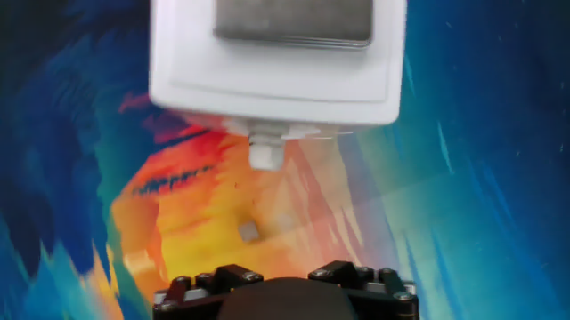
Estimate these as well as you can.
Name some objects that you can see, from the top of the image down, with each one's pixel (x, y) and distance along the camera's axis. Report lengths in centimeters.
white plastic box: [271, 94], 27.1 cm
small gray cube: [248, 231], 46.1 cm

